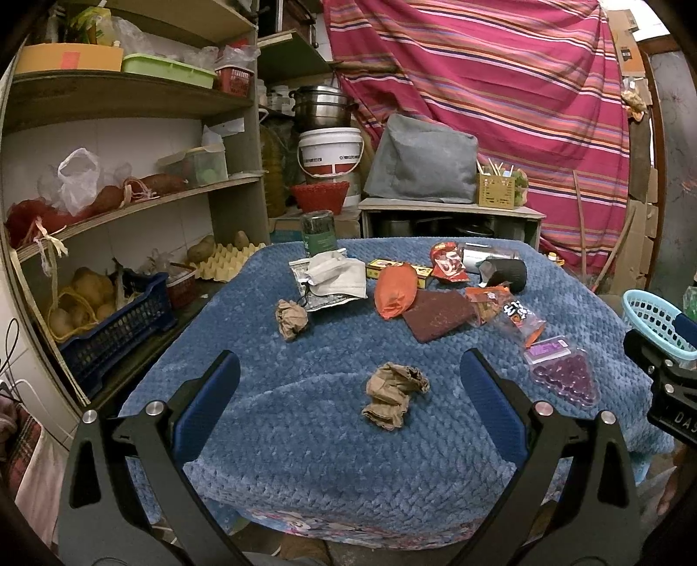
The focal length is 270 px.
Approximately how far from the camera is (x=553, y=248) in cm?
124.4

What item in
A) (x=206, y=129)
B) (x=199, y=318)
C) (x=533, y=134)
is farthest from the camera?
(x=533, y=134)

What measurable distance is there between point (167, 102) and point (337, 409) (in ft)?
2.792

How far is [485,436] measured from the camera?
18.0 centimetres

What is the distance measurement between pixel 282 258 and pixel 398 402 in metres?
0.458

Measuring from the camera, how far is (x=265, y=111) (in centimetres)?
96.3

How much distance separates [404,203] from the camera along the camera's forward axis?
3.339ft

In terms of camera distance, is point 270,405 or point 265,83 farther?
point 265,83

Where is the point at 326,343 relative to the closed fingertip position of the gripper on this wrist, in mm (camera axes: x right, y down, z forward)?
(-28, 47, 196)

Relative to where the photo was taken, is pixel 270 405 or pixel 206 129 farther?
pixel 206 129

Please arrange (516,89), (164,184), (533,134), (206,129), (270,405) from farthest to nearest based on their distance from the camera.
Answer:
(533,134) > (516,89) > (206,129) > (164,184) > (270,405)

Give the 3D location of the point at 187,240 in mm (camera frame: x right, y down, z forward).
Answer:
(-594, -136, 860)

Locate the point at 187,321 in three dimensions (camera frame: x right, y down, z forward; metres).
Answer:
(-0.395, 0.109, 0.568)

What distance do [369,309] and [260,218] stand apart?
0.708 meters

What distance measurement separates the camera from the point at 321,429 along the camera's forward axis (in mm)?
210

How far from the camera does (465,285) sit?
1.465ft

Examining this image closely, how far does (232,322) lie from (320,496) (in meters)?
0.291

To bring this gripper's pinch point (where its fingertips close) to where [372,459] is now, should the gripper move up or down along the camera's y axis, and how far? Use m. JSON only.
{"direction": "down", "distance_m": 0.111}

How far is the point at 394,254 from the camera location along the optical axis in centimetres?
58.1

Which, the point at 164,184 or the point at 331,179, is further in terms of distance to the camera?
the point at 331,179

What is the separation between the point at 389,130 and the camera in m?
1.006

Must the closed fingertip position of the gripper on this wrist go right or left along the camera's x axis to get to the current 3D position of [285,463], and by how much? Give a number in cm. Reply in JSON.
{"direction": "left", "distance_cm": 5.2}

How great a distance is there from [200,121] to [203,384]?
1.109 metres

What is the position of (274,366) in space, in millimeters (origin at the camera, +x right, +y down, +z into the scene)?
(-85, 102, 290)

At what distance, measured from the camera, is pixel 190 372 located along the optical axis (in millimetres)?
271

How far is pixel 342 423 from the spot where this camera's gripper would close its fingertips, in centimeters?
12.8

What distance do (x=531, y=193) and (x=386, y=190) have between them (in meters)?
0.843
